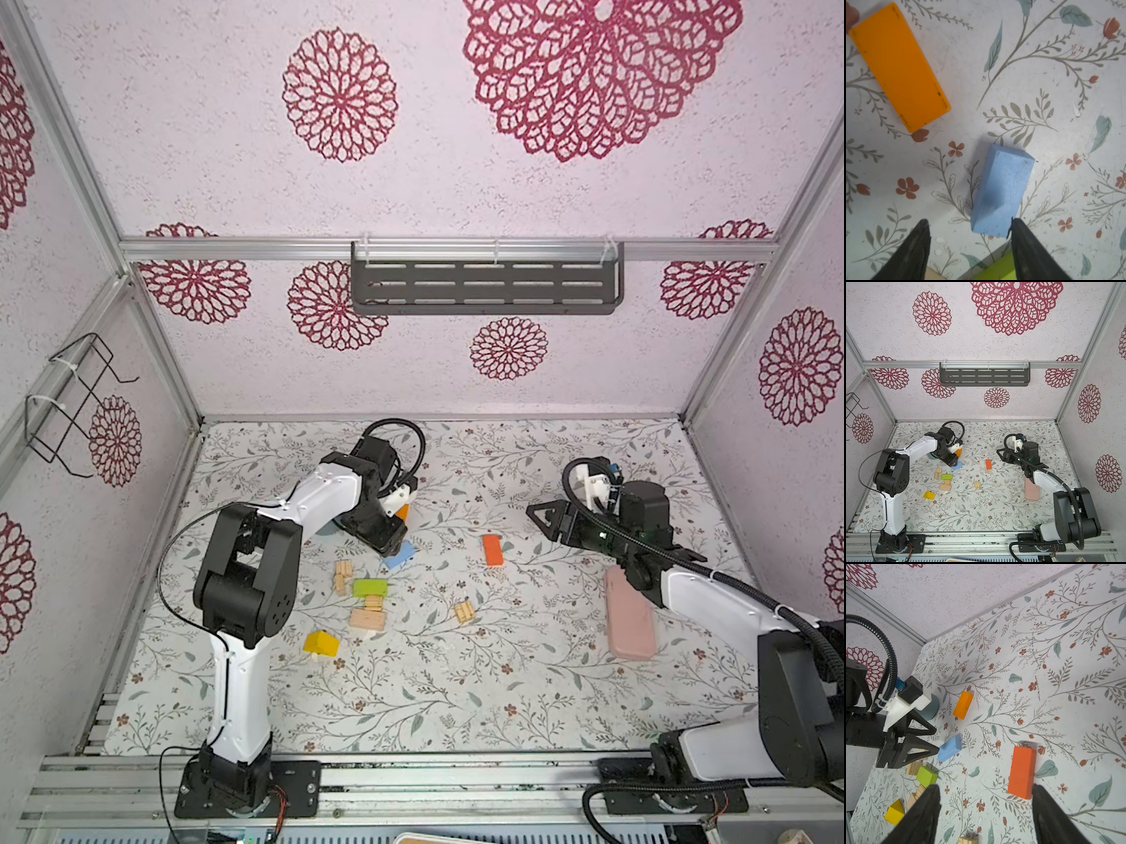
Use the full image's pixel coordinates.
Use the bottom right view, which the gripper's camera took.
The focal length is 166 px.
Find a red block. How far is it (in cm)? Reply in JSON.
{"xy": [1022, 772], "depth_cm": 22.3}
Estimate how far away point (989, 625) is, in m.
0.449
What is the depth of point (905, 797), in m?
0.413
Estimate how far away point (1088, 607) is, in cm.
26.7
